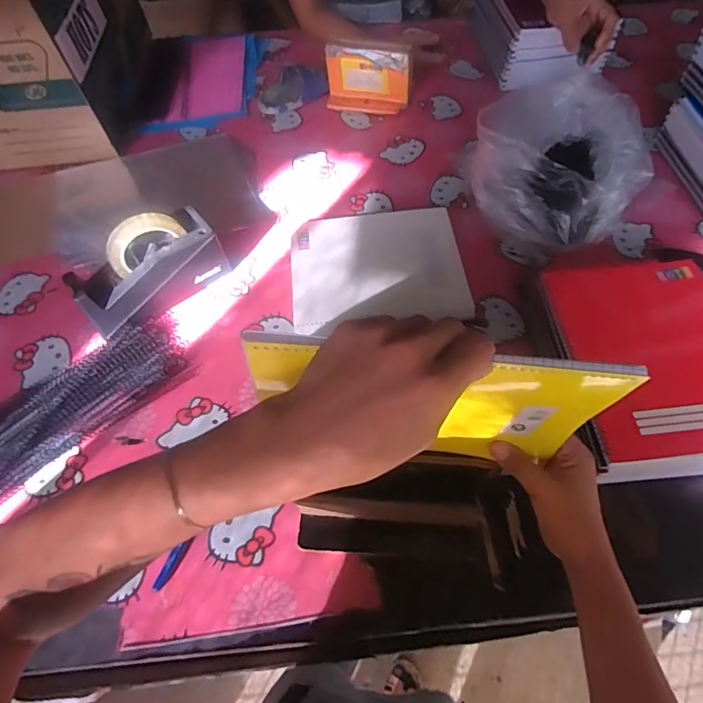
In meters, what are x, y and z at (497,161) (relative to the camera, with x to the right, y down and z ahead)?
(0.213, -0.277, 0.682)

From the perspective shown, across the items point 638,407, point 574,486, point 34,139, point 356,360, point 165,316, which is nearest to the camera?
point 356,360

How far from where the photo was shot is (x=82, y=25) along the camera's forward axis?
2.771ft

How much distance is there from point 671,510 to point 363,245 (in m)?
0.524

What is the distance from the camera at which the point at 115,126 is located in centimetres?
91.9

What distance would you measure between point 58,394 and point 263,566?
35.0 cm

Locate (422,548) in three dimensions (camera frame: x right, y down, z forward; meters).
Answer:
(0.080, 0.215, 0.544)

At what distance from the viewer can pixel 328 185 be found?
86.4cm

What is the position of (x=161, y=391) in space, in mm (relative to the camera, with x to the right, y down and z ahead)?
(-254, 51, 677)

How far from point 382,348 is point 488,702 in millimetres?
1308

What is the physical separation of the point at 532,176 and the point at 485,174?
0.070 meters

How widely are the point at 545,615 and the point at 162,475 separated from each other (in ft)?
1.398

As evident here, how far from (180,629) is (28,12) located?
864mm

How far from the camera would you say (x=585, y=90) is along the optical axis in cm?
75.1

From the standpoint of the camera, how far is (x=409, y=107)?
0.975m

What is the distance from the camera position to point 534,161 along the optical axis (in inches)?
26.38

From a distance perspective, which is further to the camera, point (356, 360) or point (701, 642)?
point (701, 642)

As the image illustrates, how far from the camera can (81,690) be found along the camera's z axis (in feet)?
1.731

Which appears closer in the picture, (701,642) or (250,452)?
(250,452)

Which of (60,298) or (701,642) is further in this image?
(701,642)

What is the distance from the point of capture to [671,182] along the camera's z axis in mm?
778

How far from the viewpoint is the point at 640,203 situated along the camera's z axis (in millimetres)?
770

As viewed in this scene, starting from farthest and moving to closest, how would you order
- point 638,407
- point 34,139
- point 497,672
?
1. point 497,672
2. point 34,139
3. point 638,407
